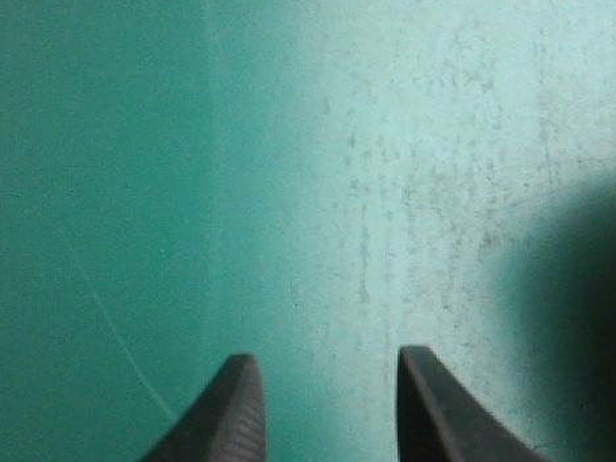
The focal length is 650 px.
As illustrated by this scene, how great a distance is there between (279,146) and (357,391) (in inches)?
4.68

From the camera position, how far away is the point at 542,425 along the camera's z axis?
27.9 centimetres

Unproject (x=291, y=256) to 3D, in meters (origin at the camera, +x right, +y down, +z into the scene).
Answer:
(-0.007, 0.011, 0.297)

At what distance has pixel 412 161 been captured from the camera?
0.31 m

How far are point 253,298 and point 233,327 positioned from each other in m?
0.01

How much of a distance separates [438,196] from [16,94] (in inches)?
8.14

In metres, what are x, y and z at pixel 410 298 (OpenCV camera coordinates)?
(0.046, 0.030, 0.293)

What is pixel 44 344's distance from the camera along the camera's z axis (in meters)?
0.29

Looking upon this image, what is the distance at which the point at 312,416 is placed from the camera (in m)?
0.28

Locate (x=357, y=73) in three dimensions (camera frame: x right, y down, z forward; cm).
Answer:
(2.4, -7.8, 32.1)

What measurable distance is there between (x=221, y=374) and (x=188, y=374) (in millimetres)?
183

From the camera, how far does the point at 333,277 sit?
0.967 ft

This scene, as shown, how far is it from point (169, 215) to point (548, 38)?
20.7cm

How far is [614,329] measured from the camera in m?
0.29

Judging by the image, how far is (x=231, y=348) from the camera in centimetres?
28.6

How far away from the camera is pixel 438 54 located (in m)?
0.33

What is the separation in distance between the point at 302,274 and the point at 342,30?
0.415ft

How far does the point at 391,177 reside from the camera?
308 millimetres
